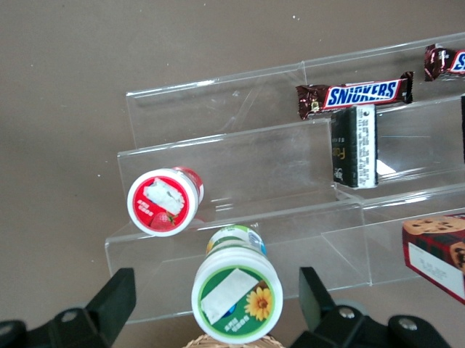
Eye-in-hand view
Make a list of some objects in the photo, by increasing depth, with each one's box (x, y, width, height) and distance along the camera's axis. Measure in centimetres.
- green white plastic container: [191, 225, 92, 119]; 16.2 cm
- red cookie box: [403, 213, 62, 91]; 20.4 cm
- red white round container: [127, 167, 77, 69]; 22.2 cm
- black small box: [331, 104, 47, 84]; 24.9 cm
- clear acrylic display stand: [105, 33, 360, 289]; 31.6 cm
- Snickers candy bar: [296, 72, 117, 48]; 34.9 cm
- Snickers candy bar: [424, 44, 41, 37]; 35.0 cm

